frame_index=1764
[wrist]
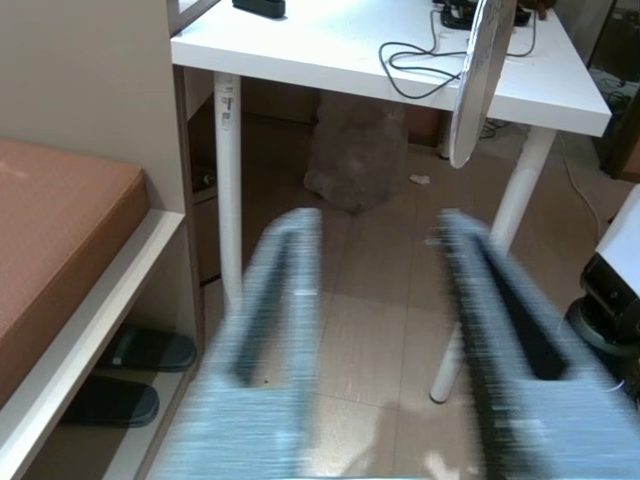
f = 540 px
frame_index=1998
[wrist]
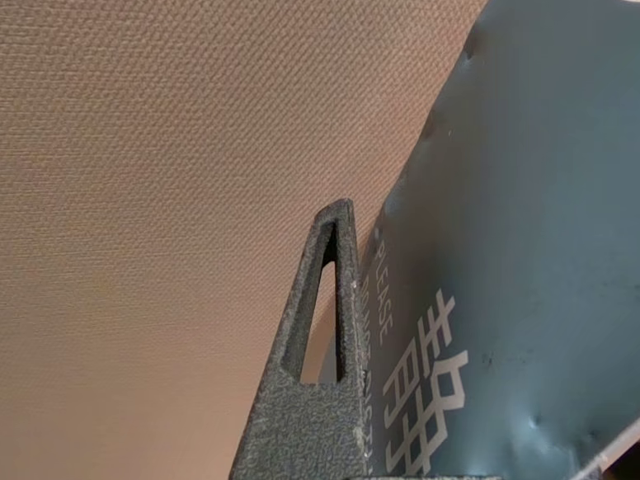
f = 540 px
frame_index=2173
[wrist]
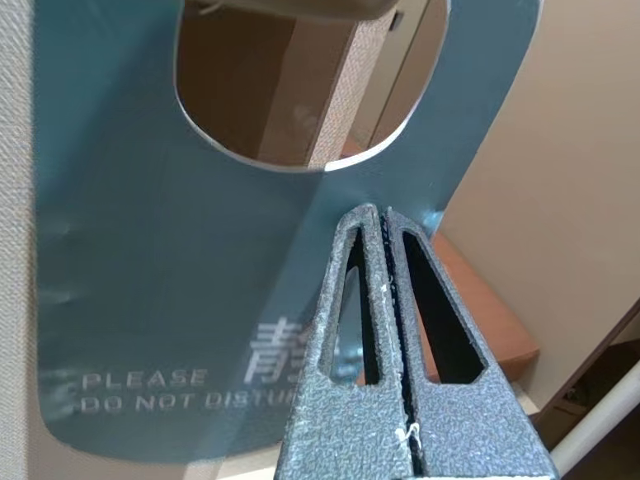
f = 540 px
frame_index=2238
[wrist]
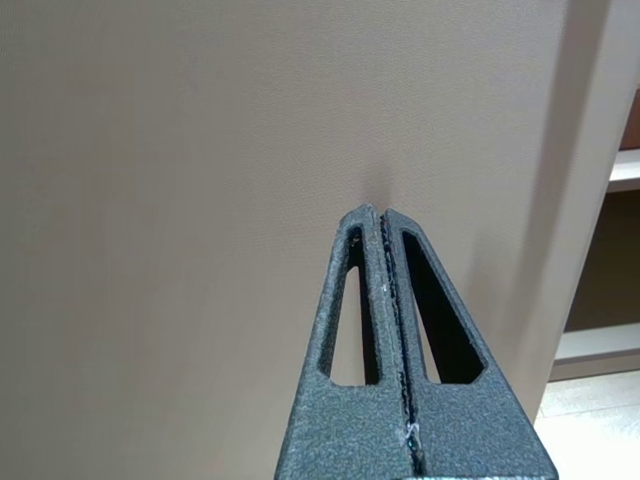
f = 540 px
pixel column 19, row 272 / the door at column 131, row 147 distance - 18 cm.
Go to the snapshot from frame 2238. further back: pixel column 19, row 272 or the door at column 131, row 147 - Pixel column 19, row 272.
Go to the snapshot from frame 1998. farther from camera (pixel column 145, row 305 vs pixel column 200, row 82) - Pixel column 145, row 305.
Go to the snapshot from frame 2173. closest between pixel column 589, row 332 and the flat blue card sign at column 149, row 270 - The flat blue card sign at column 149, row 270.
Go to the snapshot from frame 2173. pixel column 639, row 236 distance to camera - 73 cm.
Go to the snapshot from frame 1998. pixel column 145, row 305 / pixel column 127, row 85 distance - 8 cm.
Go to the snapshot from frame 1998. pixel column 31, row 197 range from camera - 15 cm.
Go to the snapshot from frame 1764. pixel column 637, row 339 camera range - 52 cm.
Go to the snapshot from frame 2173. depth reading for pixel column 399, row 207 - 13 cm.
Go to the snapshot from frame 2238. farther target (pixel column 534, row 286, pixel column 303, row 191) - Pixel column 534, row 286.
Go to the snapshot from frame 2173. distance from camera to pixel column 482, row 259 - 97 cm.
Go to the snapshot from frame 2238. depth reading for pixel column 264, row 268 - 53 cm.
